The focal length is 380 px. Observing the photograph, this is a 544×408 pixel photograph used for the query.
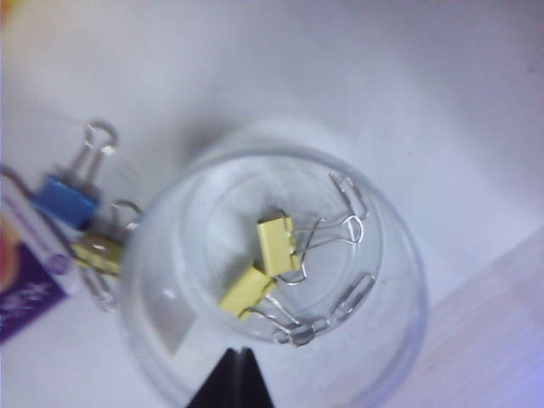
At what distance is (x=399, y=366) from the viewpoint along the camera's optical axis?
255 millimetres

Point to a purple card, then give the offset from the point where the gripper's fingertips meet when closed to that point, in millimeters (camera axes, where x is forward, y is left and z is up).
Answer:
[25,280], offset (95, 115, 1)

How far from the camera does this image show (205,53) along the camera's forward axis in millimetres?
170

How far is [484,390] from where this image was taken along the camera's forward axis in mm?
257

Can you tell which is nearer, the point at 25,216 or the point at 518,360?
the point at 25,216

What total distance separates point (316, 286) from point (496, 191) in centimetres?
9.3

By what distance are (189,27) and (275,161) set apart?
6.8cm

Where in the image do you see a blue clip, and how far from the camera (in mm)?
(70, 196), 180 mm

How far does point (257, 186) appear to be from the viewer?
18.0 cm

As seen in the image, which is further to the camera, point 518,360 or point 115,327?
point 518,360

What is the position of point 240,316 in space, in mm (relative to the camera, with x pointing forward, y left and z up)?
(182, 18, -53)

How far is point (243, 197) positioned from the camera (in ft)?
0.594

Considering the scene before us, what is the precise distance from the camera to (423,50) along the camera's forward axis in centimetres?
16.5

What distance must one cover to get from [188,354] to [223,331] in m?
0.023

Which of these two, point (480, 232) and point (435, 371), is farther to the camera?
point (435, 371)

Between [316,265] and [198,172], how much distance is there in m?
0.071

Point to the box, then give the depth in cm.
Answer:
[280, 280], 18.8 cm

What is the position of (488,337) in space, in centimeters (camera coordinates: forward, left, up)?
(25.1, -13.5, -8.5)

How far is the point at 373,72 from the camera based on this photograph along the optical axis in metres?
0.168

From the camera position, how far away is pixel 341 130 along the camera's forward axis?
173 mm
